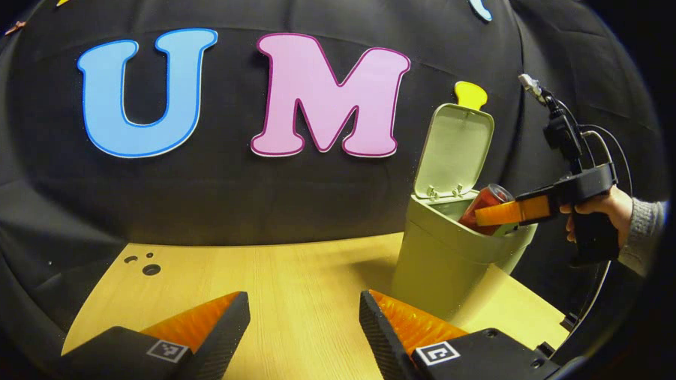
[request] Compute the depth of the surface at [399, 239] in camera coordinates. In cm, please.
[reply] about 77.3 centimetres
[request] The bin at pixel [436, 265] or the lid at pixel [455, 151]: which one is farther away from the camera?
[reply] the lid
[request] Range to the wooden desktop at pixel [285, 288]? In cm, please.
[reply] about 50.8 centimetres
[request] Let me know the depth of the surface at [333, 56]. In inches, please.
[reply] about 16.8 inches
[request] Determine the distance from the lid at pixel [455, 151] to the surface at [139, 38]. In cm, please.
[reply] about 66.6 centimetres
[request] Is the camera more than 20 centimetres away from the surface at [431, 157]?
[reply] yes
